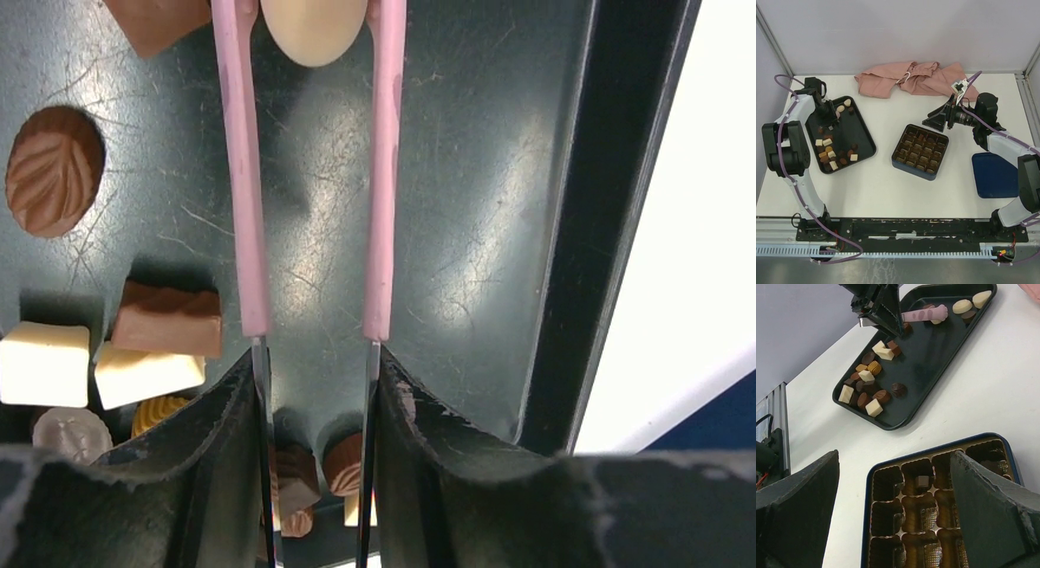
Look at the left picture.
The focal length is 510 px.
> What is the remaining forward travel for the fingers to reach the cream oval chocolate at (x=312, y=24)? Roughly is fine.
~2in
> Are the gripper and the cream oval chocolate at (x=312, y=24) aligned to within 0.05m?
nope
